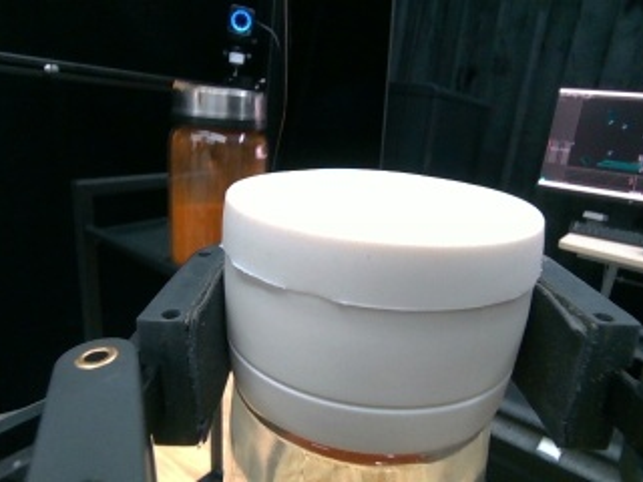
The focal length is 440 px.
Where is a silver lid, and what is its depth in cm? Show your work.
Pixel: (209, 103)
Edges: (174, 98), (264, 108)
Size in the image = sqrt((264 - 174)**2 + (108 - 98)**2) = 91 px
True size ~ 4.9 cm
Distance from the camera = focal length * true size / size in the image = 440 * 4.9 / 91 = 23.7 cm
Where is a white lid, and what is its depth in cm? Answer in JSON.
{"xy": [384, 239], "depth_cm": 6.2}
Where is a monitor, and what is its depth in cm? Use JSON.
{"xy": [641, 147], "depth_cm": 165.2}
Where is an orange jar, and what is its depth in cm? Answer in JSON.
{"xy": [220, 151], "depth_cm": 24.2}
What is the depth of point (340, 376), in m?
0.068
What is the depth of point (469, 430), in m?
0.075
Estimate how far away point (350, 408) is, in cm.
6.9
